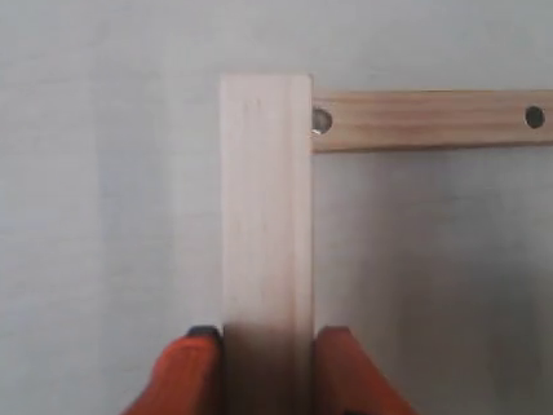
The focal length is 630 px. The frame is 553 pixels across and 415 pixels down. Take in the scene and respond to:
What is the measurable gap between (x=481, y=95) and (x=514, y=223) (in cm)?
4.4

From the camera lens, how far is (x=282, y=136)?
0.357 feet

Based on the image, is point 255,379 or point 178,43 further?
point 178,43

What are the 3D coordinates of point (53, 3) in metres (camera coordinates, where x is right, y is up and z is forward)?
(-0.063, 0.057, 0.179)

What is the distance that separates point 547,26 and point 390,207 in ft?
0.29

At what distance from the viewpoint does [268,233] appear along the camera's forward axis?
0.356ft

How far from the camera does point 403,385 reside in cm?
19.7

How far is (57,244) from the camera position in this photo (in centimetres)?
17.3

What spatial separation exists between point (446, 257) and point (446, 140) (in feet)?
0.12

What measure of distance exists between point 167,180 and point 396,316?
0.08 metres

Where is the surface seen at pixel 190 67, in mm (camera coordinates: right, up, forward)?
(-26, 41, 188)

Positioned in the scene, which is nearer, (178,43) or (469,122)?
(178,43)

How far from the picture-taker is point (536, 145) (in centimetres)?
21.7

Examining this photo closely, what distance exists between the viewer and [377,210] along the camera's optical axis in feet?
0.66

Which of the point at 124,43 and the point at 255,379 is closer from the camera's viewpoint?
the point at 255,379

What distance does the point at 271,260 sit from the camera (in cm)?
10.8

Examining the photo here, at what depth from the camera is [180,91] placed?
7.35 inches

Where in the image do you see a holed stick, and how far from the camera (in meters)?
[447, 119], 0.207 meters
